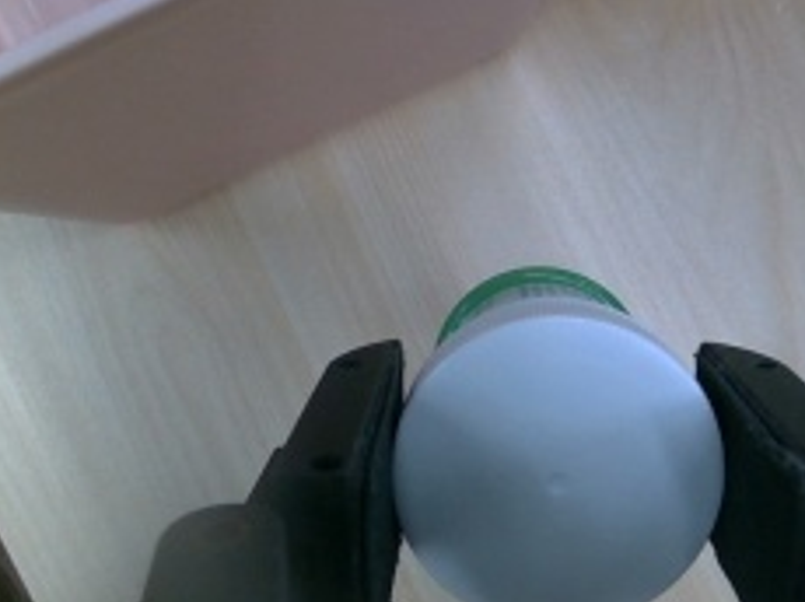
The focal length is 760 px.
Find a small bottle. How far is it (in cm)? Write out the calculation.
Location: (558, 439)
Edges: (415, 385), (709, 532)
Size in pixels = sqrt((709 - 415)^2 + (532 - 385)^2) = 329 px
Physical size ≈ 3.8 cm
Depth = focal length * physical size / size in pixels = 760 * 3.8 / 329 = 8.8 cm
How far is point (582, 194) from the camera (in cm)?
22.4
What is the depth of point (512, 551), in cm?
8.8
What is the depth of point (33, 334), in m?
0.23
